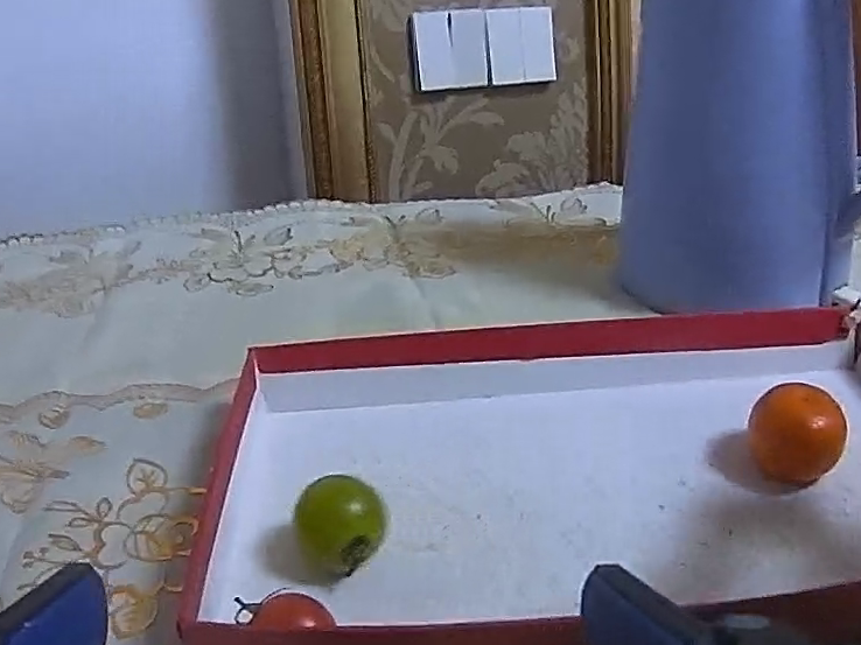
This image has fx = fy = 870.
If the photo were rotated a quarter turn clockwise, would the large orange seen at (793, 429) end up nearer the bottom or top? bottom
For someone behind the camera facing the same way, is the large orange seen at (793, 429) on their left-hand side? no
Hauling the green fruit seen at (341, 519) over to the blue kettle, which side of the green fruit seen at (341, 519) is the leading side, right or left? right
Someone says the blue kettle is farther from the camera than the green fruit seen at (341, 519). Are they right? yes
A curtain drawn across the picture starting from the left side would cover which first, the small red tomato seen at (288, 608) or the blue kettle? the small red tomato
